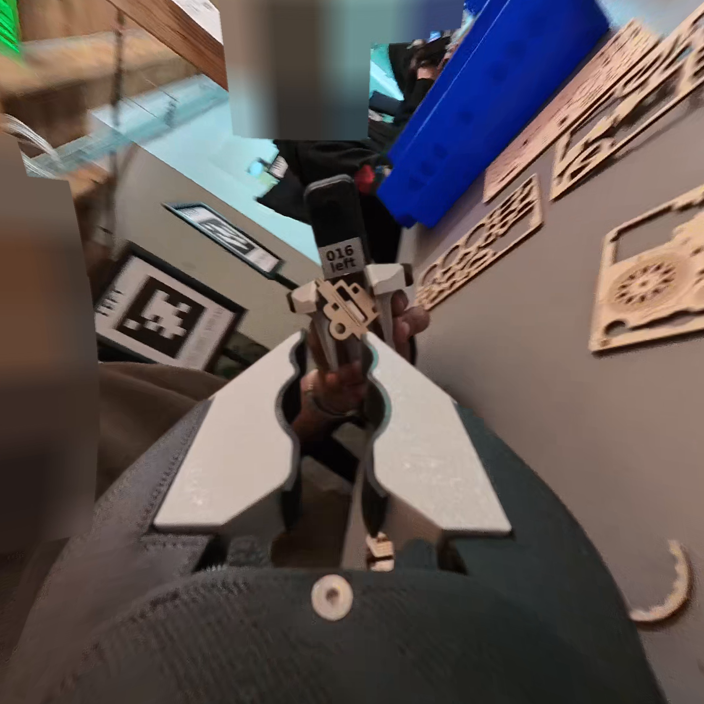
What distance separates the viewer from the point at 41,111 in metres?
2.933

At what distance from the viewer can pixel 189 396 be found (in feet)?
1.407

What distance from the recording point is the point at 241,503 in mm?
65

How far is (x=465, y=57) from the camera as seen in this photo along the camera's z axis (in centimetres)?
55.2

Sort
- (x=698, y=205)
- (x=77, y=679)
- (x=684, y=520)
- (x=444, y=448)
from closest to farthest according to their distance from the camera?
(x=77, y=679)
(x=444, y=448)
(x=684, y=520)
(x=698, y=205)

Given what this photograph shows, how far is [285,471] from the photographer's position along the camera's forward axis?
0.237ft

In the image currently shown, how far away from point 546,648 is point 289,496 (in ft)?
0.155

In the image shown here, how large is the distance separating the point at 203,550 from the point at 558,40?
0.549 meters

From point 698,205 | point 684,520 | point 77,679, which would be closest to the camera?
point 77,679

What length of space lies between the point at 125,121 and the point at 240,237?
4.106m

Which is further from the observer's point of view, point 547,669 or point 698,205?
point 698,205

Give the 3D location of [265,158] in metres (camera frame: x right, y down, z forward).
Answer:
(-1.314, -2.820, 5.012)

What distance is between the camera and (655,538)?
129 millimetres

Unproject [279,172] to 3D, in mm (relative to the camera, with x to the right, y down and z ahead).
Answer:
(-353, -837, 1606)

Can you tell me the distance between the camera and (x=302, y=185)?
4.187ft

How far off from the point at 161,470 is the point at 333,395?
10.43 inches

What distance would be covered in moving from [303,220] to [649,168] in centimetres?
104.7

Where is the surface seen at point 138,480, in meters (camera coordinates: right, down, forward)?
(-0.046, 0.027, 0.068)

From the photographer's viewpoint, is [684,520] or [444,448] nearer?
[444,448]

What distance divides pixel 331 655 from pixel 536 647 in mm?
27

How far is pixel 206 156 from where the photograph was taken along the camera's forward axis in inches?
168.80

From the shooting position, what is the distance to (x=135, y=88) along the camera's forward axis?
12.868ft
